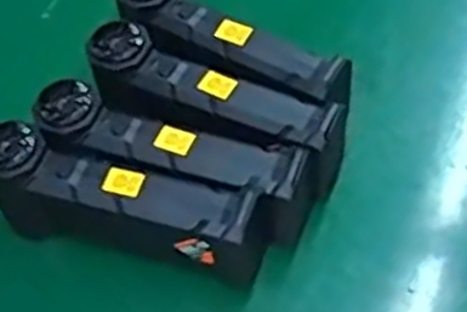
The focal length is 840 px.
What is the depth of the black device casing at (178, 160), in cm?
47.0
